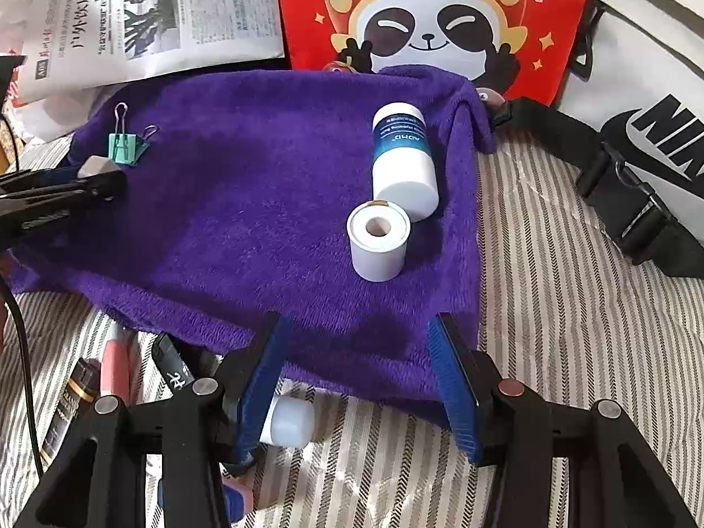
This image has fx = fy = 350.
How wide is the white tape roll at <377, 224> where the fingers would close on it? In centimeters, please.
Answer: In reality, the white tape roll at <377, 224> is 2.7 cm wide.
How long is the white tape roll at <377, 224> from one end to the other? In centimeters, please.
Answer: Judging from the image, the white tape roll at <377, 224> is about 4.0 cm long.
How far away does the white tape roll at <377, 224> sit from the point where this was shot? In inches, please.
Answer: Relative to the camera, the white tape roll at <377, 224> sits at a depth of 6.6 in.
